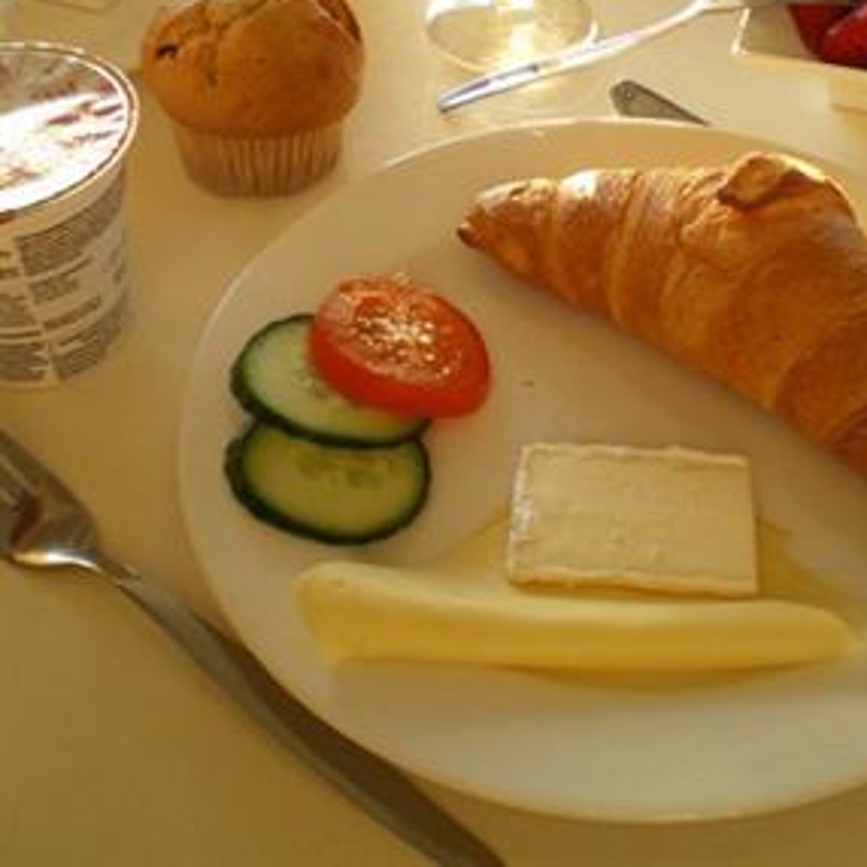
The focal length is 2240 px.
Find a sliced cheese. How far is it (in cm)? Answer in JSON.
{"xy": [550, 622], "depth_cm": 49.5}
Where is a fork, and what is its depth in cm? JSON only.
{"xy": [701, 4], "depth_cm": 66.9}
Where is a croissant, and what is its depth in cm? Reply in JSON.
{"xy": [768, 310], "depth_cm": 55.2}
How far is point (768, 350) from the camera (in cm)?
54.8
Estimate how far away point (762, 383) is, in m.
0.55
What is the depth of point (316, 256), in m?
0.58
